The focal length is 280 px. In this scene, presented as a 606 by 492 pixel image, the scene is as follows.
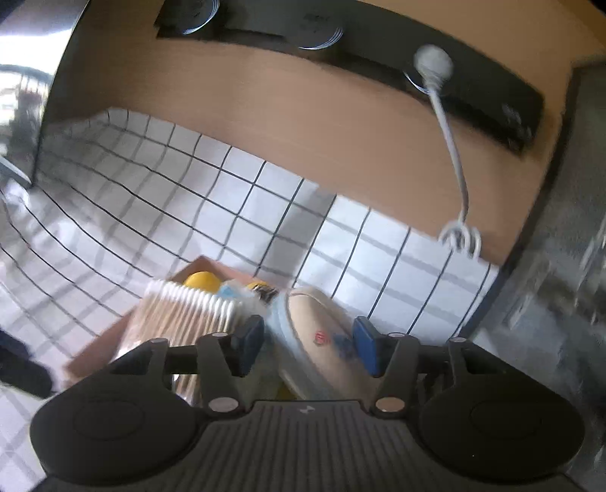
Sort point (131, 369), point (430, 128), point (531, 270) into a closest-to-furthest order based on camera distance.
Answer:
point (131, 369) → point (531, 270) → point (430, 128)

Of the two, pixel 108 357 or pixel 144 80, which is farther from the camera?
pixel 144 80

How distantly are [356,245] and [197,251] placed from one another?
17.6cm

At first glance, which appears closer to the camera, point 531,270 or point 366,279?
point 531,270

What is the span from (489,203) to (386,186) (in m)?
0.12

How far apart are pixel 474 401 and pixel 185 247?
31.4 centimetres

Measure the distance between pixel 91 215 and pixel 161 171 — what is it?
0.359 ft

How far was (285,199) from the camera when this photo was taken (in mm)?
295

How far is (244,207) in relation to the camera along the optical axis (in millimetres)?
300

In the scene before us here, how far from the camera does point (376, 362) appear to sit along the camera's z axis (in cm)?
10.0

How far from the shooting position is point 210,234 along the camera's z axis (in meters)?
0.30

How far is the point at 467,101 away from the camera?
0.731ft

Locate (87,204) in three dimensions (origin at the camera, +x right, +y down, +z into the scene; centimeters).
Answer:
(-28.8, -7.0, 28.0)

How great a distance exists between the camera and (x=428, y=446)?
41 mm

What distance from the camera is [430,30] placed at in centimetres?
19.7

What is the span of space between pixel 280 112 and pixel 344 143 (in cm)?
7.9

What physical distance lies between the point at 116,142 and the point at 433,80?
39.4 centimetres

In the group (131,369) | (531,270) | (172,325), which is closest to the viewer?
(131,369)

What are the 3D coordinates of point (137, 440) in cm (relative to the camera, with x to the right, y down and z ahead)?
(-3.3, 3.5, 3.8)

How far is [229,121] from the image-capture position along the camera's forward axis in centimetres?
29.3

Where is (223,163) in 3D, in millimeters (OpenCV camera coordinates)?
(-98, -108, 300)

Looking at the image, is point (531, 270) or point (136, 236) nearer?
point (531, 270)

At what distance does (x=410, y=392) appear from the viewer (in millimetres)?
60
